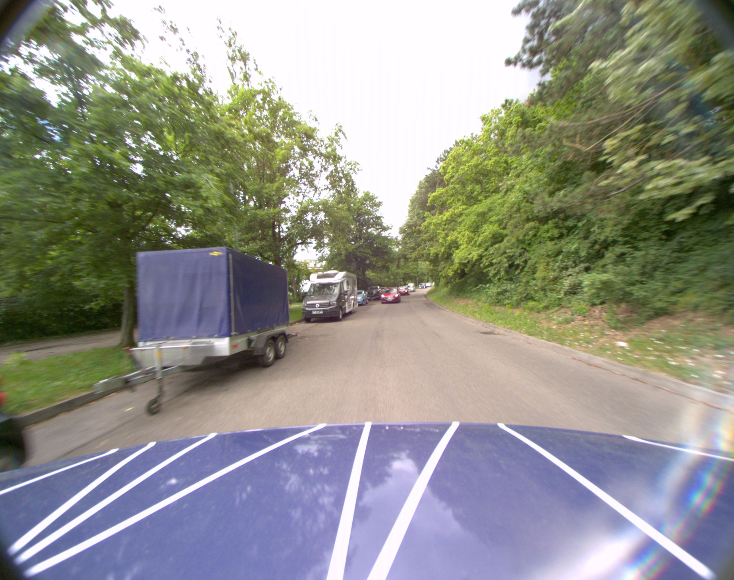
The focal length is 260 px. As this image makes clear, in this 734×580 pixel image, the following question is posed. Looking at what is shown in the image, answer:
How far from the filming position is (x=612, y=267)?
7.58 m

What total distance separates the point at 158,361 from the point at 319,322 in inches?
424

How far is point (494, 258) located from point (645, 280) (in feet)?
17.7

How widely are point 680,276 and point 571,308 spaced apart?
106 inches

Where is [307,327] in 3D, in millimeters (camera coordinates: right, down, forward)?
(-2952, 1840, 12688)

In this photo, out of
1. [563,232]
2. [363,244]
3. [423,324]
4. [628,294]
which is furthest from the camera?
[363,244]

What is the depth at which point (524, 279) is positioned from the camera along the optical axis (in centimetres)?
1038

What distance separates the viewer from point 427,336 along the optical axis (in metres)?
8.76

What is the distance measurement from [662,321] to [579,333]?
1.40 metres

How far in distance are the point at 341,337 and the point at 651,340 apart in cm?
790

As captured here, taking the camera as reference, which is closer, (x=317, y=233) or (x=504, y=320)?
(x=504, y=320)

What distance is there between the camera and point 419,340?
8.33m

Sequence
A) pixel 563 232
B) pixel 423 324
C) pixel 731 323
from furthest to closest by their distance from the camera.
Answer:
pixel 423 324, pixel 563 232, pixel 731 323

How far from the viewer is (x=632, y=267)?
21.1 feet

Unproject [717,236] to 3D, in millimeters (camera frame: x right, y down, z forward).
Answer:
(8209, -1243, 6044)

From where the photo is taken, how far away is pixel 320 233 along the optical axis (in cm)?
1664

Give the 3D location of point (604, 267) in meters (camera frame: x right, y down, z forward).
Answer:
(6.72, -0.63, 7.33)

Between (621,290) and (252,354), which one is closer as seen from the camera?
(252,354)

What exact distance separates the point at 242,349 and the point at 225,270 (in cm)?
154

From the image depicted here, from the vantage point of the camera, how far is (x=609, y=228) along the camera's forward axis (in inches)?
289

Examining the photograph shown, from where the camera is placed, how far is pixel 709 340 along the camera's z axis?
4354mm

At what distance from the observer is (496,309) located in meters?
11.9

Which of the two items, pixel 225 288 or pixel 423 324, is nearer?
pixel 225 288
